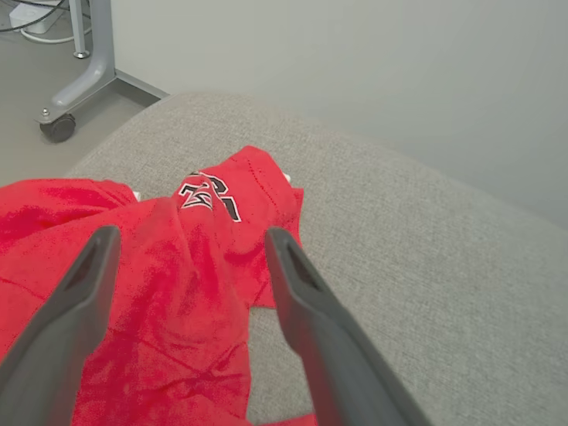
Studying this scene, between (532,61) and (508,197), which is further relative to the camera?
(508,197)

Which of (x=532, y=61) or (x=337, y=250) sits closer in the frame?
(x=337, y=250)

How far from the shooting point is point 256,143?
0.981ft

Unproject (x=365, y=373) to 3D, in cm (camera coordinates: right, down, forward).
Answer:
(1.3, 2.7, 6.8)

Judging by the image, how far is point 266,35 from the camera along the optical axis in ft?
1.902

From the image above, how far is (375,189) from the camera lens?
0.295 m

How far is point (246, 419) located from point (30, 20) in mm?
1152

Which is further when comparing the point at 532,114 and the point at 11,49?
the point at 11,49

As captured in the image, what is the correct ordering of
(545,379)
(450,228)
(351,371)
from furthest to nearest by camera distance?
(450,228), (545,379), (351,371)

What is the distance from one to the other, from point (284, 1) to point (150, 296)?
20.29 inches

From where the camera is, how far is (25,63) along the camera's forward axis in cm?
80.6

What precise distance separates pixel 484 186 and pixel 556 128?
118 mm

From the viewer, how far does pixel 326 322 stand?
3.01 inches

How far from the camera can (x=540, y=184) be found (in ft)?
1.937

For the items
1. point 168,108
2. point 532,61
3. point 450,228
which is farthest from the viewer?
point 532,61

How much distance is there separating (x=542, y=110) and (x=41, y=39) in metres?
1.044

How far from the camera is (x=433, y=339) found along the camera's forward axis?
0.222m

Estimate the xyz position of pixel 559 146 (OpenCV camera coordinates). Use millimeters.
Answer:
(345, -85, 547)

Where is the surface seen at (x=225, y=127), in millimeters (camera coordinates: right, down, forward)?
(-48, -71, 307)

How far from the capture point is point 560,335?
9.81 inches

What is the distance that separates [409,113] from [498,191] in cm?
17.6

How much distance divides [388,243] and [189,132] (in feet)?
0.542

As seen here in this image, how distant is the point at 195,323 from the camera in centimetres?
15.6
